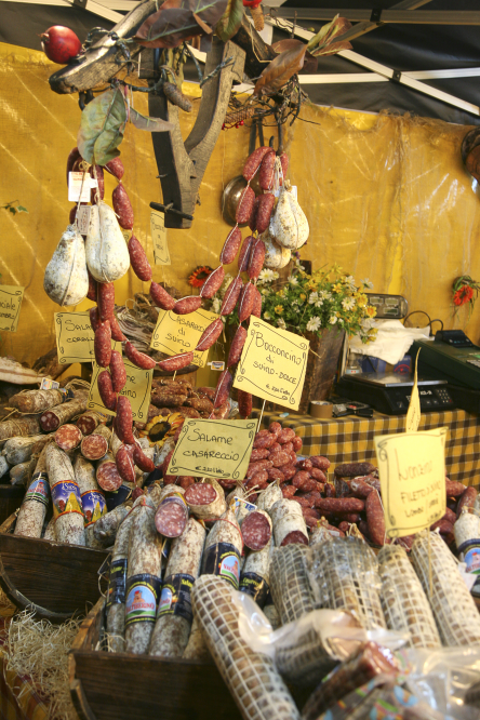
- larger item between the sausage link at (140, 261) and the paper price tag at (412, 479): The paper price tag.
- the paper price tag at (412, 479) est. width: 0.09 meters.
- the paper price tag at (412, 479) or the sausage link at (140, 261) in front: The paper price tag.
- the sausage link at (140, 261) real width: 0.03 meters.
